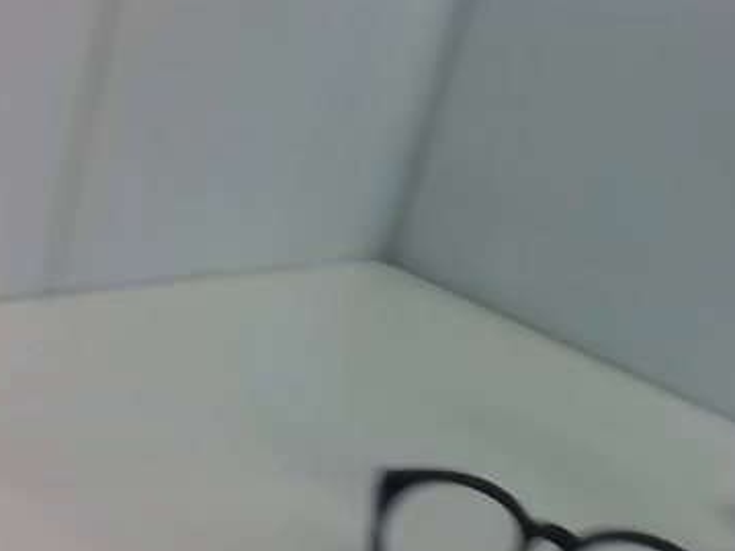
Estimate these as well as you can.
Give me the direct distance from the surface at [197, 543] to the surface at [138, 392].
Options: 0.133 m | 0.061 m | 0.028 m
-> 0.133 m
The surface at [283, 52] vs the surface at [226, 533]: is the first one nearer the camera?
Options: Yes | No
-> No
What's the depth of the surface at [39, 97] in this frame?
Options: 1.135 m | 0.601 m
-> 0.601 m
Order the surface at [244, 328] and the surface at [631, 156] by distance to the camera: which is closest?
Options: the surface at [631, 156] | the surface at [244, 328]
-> the surface at [244, 328]
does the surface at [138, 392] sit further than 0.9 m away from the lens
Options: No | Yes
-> No
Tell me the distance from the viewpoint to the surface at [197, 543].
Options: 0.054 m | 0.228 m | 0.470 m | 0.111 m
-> 0.470 m
